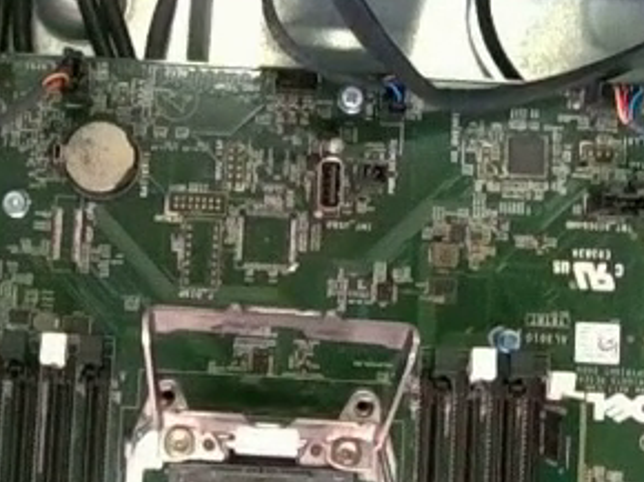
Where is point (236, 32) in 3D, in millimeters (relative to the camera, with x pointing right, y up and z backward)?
(-27, 64, -272)

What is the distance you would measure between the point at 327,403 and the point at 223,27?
0.388 feet

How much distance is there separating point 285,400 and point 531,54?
0.130 m

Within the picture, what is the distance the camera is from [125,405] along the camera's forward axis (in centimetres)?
24.4

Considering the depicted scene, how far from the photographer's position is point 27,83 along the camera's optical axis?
251 mm

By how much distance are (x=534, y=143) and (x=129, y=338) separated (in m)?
0.130

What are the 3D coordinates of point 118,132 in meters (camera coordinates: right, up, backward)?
(-0.058, 0.031, -0.246)

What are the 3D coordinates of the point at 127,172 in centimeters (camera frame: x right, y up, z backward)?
(-5.5, 1.9, -24.5)

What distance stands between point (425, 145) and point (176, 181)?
7.3 centimetres

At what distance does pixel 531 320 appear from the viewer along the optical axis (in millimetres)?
257

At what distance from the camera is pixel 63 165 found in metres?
0.245

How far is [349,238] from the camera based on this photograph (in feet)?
0.837

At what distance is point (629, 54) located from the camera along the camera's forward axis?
9.97 inches

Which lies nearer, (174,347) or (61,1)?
(174,347)

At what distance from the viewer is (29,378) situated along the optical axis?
0.239 m

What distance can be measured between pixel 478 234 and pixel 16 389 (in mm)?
138

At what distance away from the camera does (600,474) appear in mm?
255

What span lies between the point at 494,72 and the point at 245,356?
0.115 m

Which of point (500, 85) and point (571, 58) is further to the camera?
point (571, 58)

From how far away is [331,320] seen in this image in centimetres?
24.6

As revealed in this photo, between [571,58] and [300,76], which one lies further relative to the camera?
[571,58]
